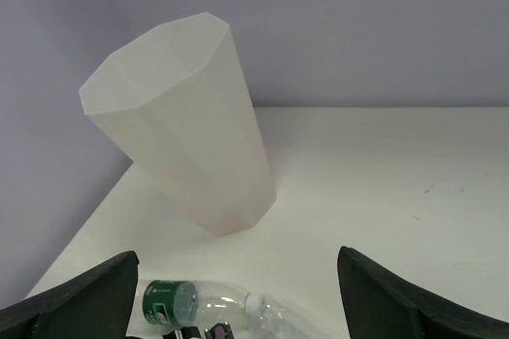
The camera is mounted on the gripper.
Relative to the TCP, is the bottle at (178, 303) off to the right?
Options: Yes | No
No
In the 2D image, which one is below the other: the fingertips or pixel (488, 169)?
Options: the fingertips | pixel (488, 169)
the fingertips
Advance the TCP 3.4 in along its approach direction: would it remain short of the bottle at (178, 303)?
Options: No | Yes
Yes
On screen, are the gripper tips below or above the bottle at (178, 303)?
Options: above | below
above
